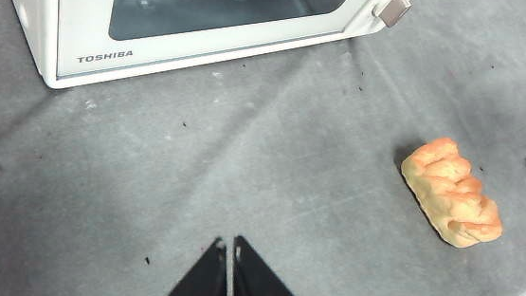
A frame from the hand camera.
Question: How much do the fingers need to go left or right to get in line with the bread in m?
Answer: right: 0.210 m

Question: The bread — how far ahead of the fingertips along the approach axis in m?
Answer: 0.230 m

